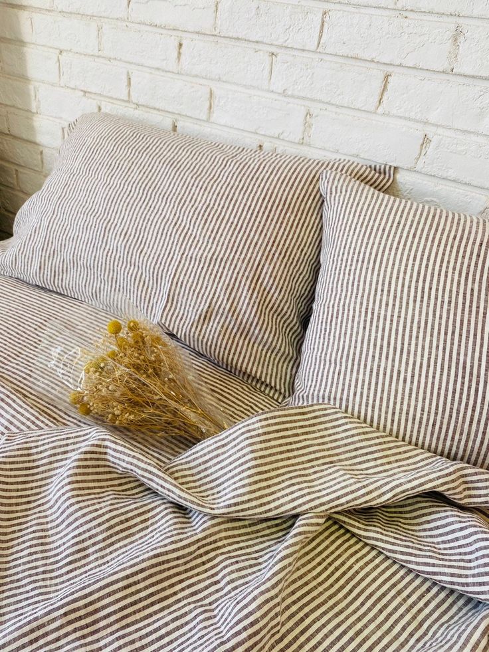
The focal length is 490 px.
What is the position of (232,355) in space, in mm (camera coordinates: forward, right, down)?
(861, -21, 52)

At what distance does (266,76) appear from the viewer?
1034 millimetres

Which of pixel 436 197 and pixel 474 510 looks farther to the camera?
pixel 436 197

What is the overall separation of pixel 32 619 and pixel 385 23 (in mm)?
1014

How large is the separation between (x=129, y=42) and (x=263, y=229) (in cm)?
69

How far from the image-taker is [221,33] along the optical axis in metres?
1.04

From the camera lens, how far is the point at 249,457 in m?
0.60

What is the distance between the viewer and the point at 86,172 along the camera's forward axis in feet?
3.30

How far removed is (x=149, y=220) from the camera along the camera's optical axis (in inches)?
35.9

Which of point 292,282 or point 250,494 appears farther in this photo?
point 292,282

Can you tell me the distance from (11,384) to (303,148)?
0.75 meters

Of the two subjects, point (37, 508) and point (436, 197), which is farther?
point (436, 197)

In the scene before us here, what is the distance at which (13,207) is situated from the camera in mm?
1657

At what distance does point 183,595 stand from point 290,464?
0.19 m

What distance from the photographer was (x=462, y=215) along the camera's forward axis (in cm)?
76

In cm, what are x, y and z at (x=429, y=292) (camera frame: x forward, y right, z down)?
(70, 27, -5)

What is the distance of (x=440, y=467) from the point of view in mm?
628

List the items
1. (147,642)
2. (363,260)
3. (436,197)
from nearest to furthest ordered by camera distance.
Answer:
(147,642) < (363,260) < (436,197)

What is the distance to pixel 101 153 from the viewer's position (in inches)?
39.9

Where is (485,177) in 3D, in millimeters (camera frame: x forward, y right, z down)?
(889, 439, -271)

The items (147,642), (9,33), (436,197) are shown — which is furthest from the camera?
(9,33)

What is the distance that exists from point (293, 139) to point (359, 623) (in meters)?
0.90

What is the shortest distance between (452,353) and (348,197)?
314mm
